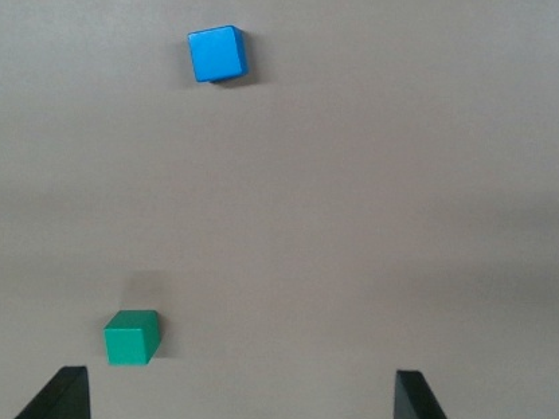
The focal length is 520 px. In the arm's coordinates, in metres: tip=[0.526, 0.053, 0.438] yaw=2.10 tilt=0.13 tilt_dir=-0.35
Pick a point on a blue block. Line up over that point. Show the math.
Blue block: pixel (217, 50)
Where the gripper would land: (305, 171)
Error right in the picture: about -0.086 m
Error up in the picture: about 0.132 m
Picture right, in the arm's axes = (cos(yaw), sin(yaw)) = (cos(2.10), sin(2.10)) = (-0.505, 0.863)
Picture up, in the arm's axes = (-sin(yaw), cos(yaw)) = (-0.863, -0.505)
Move = error right * picture right + error up * picture up = -0.086 * (-0.505, 0.863) + 0.132 * (-0.863, -0.505) = (-0.070, -0.141) m
Goal = tip + move = (0.526, 0.053) + (-0.070, -0.141) = (0.456, -0.088) m
Length of the move = sqrt((-0.070)^2 + (-0.141)^2) = 0.157 m
Lined up before moving (within 0.02 m)? 0.157 >= 0.02, so no
